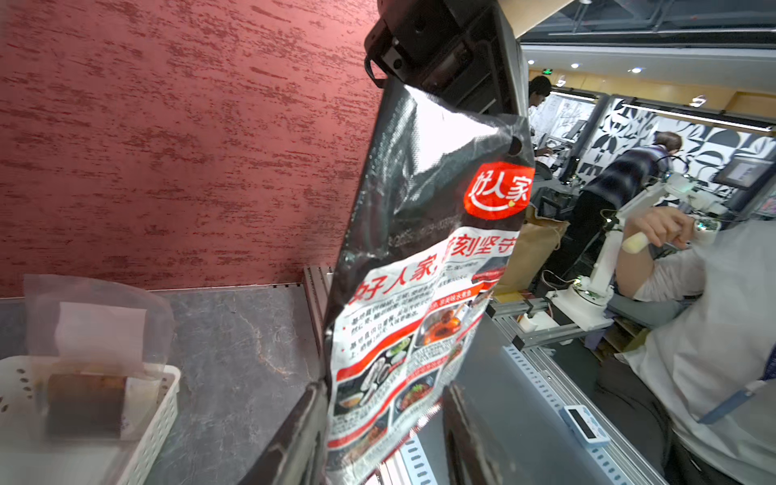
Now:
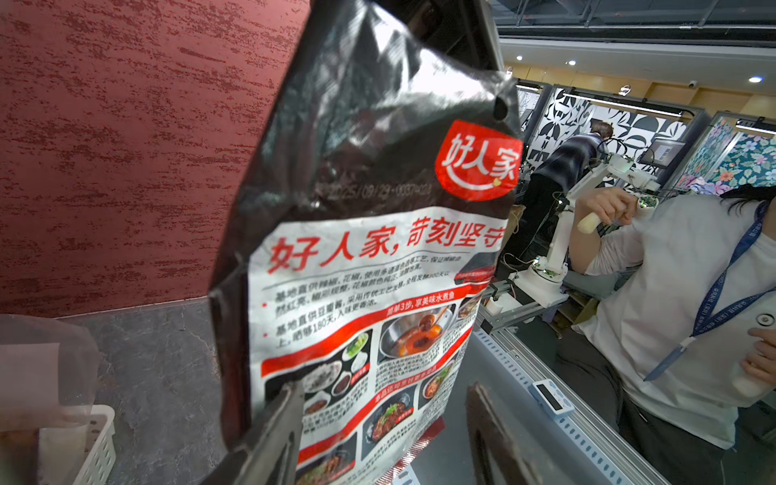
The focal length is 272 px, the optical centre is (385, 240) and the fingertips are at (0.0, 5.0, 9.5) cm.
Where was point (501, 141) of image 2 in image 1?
[516, 171]
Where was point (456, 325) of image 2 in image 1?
[469, 314]
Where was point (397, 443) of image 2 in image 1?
[418, 412]
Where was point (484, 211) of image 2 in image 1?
[500, 226]
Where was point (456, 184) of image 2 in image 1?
[478, 208]
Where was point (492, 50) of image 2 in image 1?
[513, 90]
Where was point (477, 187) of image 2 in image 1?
[495, 208]
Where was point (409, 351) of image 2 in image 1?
[431, 340]
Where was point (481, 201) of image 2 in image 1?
[497, 219]
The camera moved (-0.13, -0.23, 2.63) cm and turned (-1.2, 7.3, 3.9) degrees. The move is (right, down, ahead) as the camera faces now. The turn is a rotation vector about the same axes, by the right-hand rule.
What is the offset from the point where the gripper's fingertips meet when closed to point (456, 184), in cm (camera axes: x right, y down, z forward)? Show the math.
In image 1: (478, 208)
Lens distortion: small
Corrected for the turn = (478, 208) rotated by (1.2, -7.3, -3.9) degrees = (438, 198)
Disparity in x = 438 − 456 = -18 px
Pixels from centre = 438 − 385 = 53 px
Depth = (focal length × move right − pixels from centre × move ahead) ÷ disparity = (272 × (-0.13) − 53 × 2.63) ÷ (-18) = (-35.36 − 139.39) ÷ (-18) = -174.75 ÷ (-18) = 9.7 cm
Right of the camera = (x − centre x) × depth ÷ focal length = (456 − 385) × 9.7 ÷ 272 = 2.5 cm
Down from the camera = (y − centre y) × depth ÷ focal length = (184 − 240) × 9.7 ÷ 272 = -2.0 cm
From the fingertips = (right, down, depth) − fingertips = (2.5, -2.0, 9.7) − (0.0, 5.0, 9.5) = (2.5, -7.0, 0.2) cm
Would closing now pinch that exact spot? no
